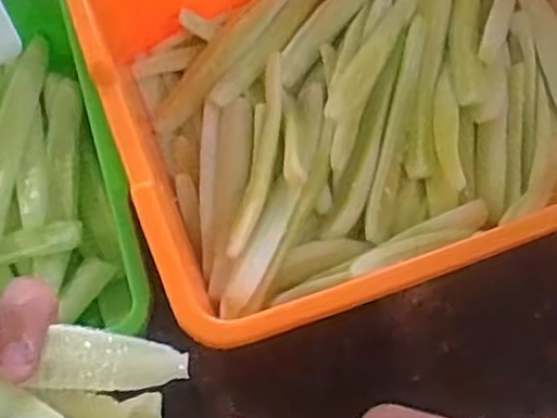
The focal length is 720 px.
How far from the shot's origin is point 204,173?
0.596 m

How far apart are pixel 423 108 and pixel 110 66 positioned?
0.839 feet

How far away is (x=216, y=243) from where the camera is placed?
22.12 inches

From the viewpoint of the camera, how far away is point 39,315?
227 mm

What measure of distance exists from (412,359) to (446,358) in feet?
0.094

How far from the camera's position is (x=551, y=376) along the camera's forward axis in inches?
23.20

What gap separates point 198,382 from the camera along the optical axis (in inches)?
23.02

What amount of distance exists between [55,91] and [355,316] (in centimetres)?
31.4

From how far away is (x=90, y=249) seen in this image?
1.935ft

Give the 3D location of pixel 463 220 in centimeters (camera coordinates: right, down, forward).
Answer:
(14.5, 0.9, 56.6)

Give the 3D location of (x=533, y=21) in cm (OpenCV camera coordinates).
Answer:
(22.3, -16.4, 62.7)

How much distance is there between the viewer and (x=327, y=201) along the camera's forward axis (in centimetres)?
59.2

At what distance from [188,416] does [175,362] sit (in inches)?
13.39

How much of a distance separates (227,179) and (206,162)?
0.026m

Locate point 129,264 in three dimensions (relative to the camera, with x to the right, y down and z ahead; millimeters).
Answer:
(-101, 38, 493)

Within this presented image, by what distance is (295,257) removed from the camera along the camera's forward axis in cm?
58.2

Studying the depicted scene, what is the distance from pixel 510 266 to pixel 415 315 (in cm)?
9.5

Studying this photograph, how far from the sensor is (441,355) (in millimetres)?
599
